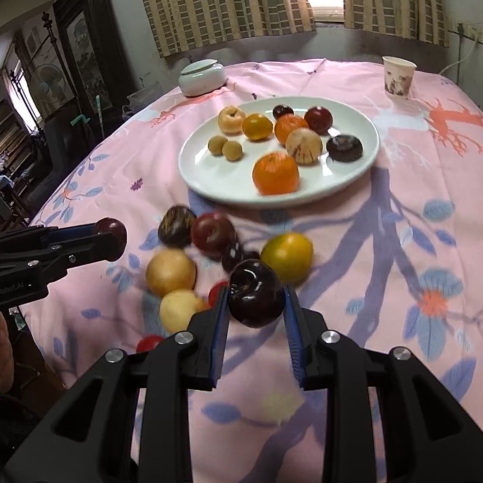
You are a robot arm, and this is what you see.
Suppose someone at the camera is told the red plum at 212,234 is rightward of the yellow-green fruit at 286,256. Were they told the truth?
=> no
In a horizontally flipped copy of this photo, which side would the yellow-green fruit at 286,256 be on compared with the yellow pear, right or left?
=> left
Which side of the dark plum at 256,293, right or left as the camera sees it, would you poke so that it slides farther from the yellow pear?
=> left
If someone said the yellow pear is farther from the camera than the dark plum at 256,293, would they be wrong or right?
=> right
